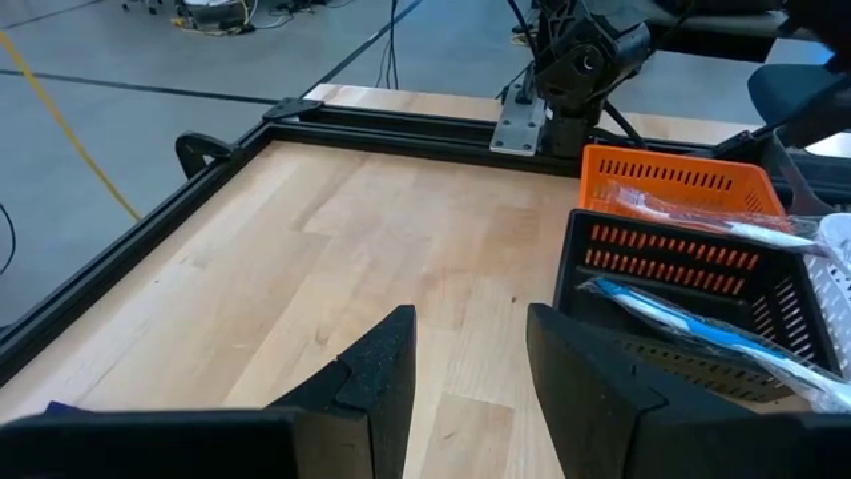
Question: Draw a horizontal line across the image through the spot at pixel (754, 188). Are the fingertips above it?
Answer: No.

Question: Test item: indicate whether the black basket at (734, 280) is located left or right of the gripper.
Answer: Right for the black basket at (734, 280).

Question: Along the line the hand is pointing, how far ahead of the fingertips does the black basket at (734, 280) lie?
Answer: Something like 195 mm.

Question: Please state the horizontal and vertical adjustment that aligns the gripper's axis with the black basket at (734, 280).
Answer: The gripper should go 218 mm right and 79 mm down.

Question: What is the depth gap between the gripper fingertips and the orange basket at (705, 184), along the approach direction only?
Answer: Approximately 292 mm.

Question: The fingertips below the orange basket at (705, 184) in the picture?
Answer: Yes.

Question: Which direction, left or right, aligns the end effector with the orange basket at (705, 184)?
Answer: Going by the photo, right.

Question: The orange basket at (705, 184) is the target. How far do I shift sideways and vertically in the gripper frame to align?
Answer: Go 243 mm right and 27 mm down.

